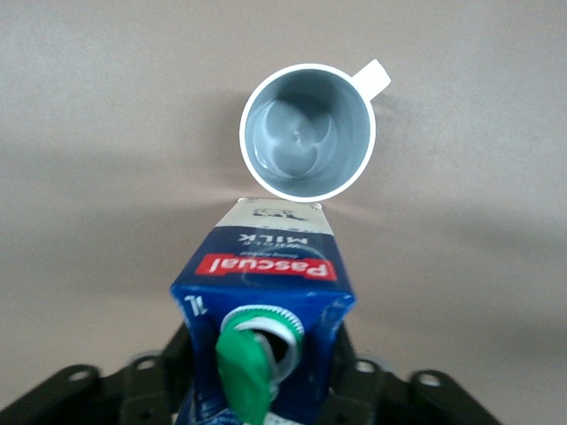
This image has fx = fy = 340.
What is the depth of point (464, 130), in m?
0.300
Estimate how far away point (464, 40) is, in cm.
28.5
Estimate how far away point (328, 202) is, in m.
0.309
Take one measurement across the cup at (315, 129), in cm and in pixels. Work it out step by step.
True size ≈ 7.9 cm
Endpoints: (312, 63), (319, 200)
Apparent size = √((319 - 312)² + (200 - 63)²) = 137 px
